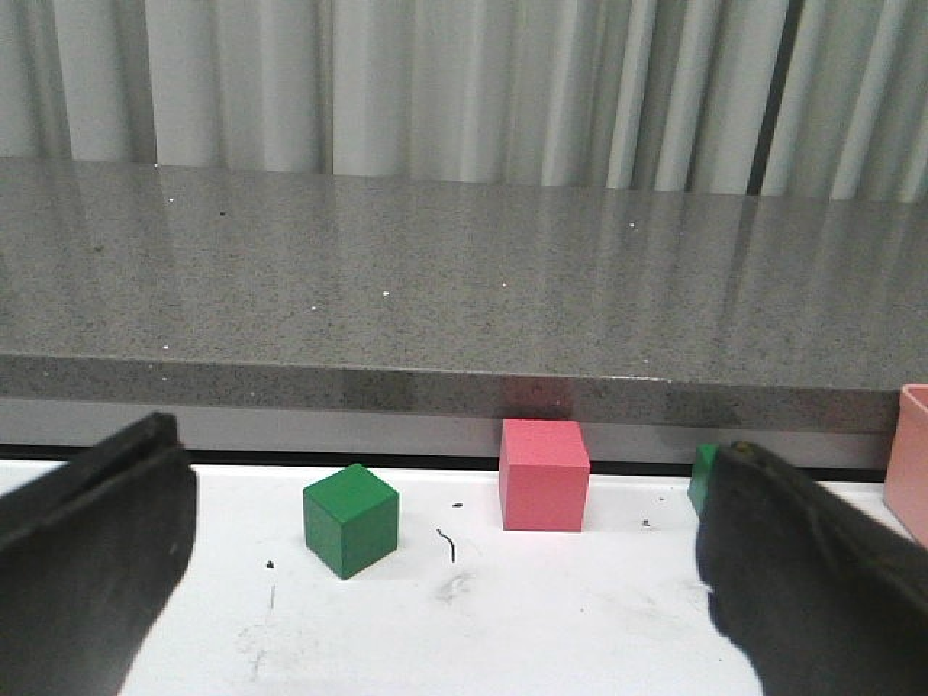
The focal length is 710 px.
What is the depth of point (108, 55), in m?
1.054
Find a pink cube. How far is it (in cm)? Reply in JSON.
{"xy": [543, 453], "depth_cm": 52.3}
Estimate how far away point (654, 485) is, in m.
0.593
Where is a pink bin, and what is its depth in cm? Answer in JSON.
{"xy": [906, 477], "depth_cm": 55.0}
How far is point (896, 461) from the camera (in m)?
0.562
